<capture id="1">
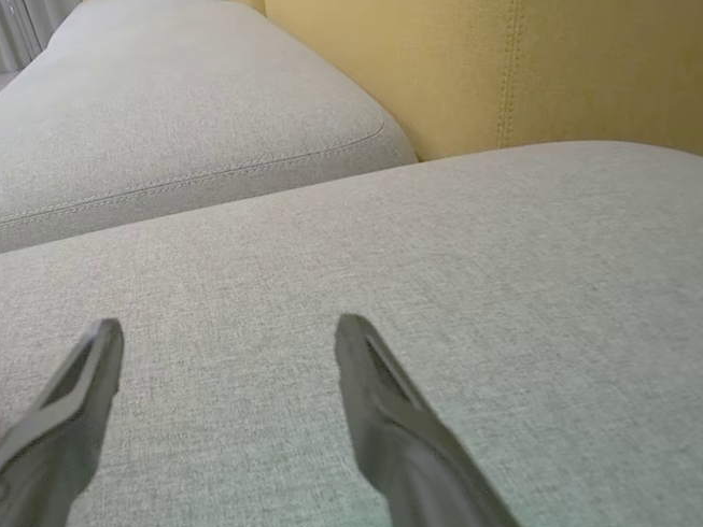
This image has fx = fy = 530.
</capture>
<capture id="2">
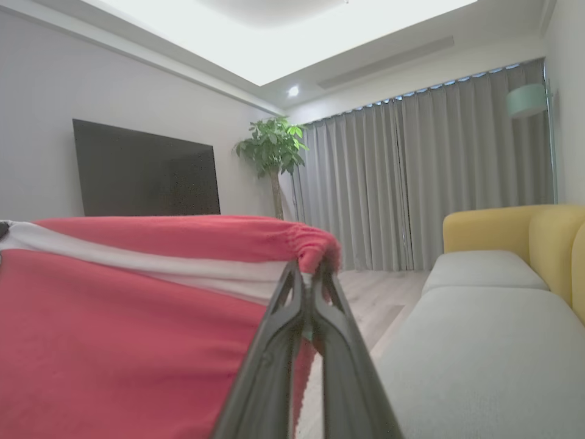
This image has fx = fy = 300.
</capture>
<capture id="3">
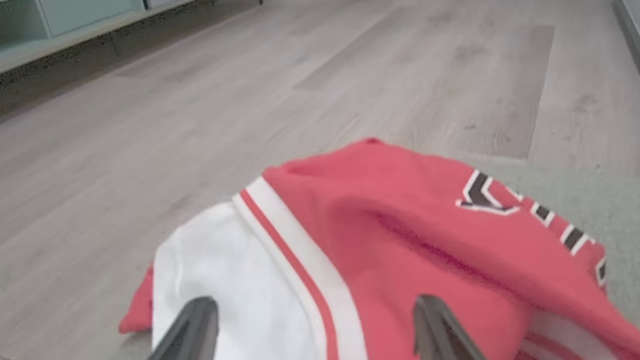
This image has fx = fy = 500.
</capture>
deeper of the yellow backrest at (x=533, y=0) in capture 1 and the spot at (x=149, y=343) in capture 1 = yellow backrest at (x=533, y=0) in capture 1
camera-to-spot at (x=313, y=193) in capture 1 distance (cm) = 33.3
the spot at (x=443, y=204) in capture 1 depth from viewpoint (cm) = 30.3
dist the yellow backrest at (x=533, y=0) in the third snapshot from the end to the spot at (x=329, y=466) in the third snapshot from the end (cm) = 42.2
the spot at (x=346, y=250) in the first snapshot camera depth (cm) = 26.0
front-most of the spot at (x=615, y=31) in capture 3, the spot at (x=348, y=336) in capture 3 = spot at (x=348, y=336) in capture 3
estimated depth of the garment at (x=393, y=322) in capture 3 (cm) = 13.4
